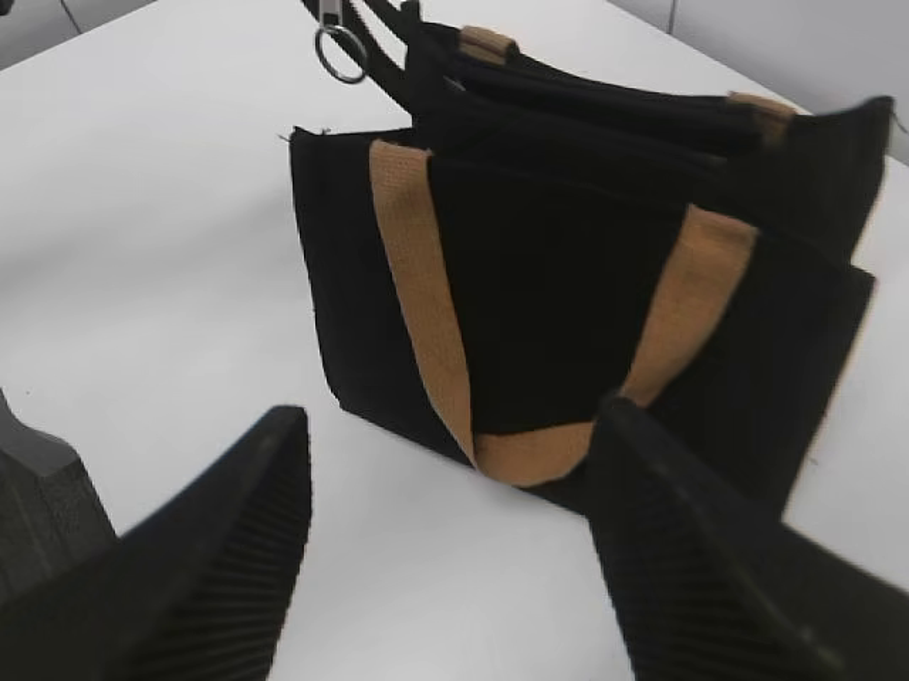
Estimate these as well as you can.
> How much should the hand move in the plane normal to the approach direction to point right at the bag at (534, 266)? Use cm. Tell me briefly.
Shift 3.6 cm to the right and 2.2 cm down.
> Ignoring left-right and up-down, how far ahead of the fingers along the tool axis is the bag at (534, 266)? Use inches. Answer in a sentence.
The approach depth from the fingertips to the bag at (534, 266) is about 6.1 in.
